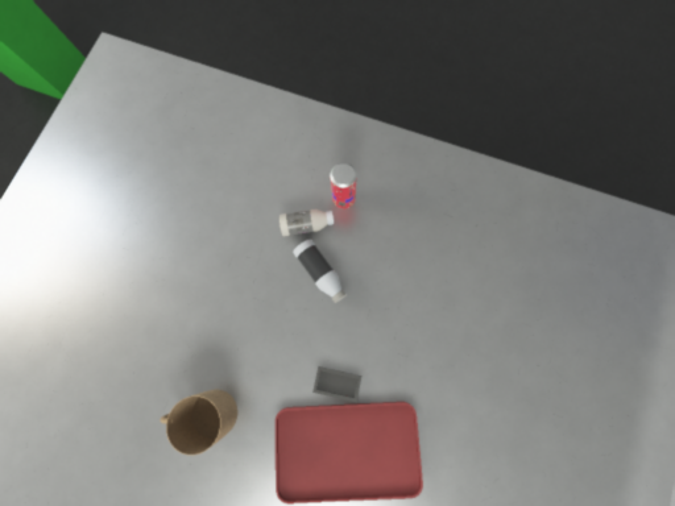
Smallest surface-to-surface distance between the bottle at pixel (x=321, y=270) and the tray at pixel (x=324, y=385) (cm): 14
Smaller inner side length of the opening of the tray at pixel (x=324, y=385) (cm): 4
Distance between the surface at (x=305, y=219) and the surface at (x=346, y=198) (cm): 10
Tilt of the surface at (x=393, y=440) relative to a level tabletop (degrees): 0
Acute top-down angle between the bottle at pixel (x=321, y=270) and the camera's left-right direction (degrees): 54
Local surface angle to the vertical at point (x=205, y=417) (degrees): 90
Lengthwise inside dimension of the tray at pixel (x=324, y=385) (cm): 8
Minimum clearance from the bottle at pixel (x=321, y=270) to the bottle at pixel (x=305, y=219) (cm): 2
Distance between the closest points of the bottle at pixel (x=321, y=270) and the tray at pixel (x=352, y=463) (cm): 21
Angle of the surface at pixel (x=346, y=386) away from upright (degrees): 89
